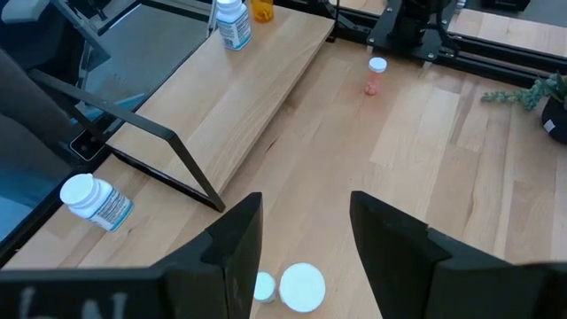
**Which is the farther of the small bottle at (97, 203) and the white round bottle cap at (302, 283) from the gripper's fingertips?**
the small bottle

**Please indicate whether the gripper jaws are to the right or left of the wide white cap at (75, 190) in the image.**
right

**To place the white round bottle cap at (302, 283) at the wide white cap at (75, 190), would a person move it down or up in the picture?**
up

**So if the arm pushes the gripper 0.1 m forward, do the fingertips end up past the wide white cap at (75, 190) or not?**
no

